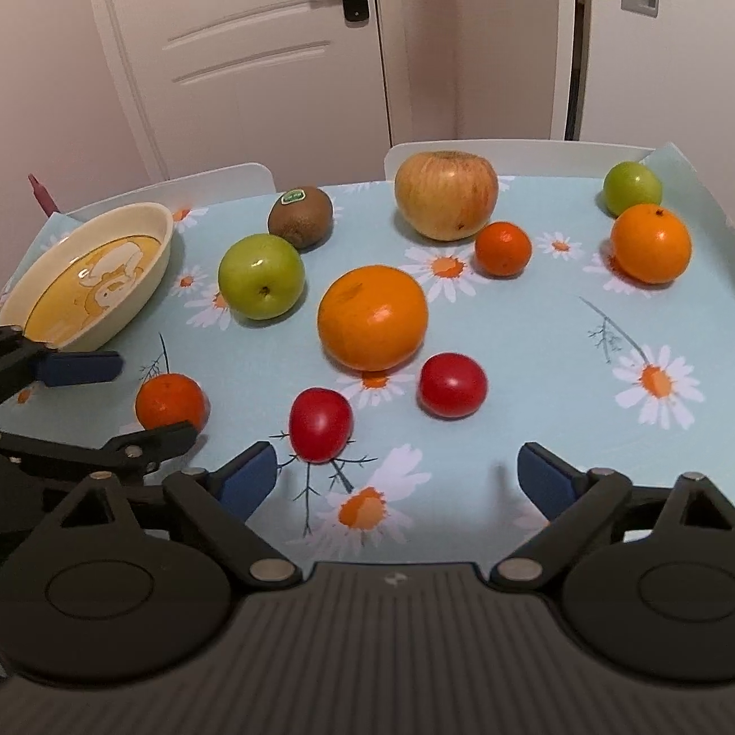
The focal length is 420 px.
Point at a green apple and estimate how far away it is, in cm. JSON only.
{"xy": [261, 276], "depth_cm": 23.9}
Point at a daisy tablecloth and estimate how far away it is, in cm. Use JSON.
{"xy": [586, 351], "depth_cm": 23.2}
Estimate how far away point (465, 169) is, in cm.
26.1
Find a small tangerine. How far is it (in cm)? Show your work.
Pixel: (503, 249)
Edge pixels: (474, 246), (531, 255)
Size in the image = sqrt((531 - 474)^2 + (255 - 246)^2) = 58 px
True size: about 3.8 cm
Distance from the camera = focal length * true size / size in the image = 420 * 3.8 / 58 = 27.5 cm
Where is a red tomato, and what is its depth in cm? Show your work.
Pixel: (320, 424)
Edge pixels: (315, 465), (325, 388)
Size in the image = sqrt((325 - 315)^2 + (465 - 388)^2) = 78 px
True size: about 3.7 cm
Distance from the camera = focal length * true size / size in the image = 420 * 3.7 / 78 = 19.9 cm
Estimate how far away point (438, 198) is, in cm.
26.6
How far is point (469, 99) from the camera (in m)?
0.855
